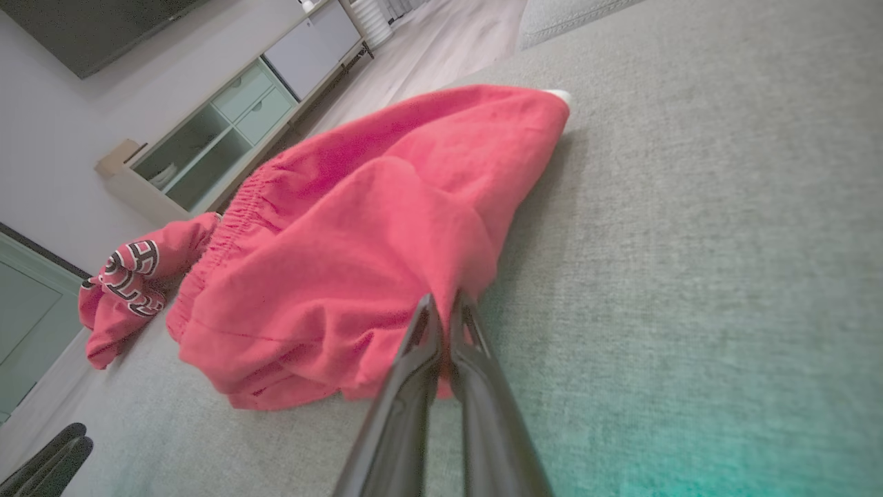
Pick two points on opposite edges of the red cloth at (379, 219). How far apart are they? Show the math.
Real size ≈ 17.2 cm
Endpoints: (211, 380), (518, 88)
Size in pixels = √((518 − 211)² + (380 − 88)²) = 424 px
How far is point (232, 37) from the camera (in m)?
2.08
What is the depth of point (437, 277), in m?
0.09
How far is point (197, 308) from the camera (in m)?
0.12
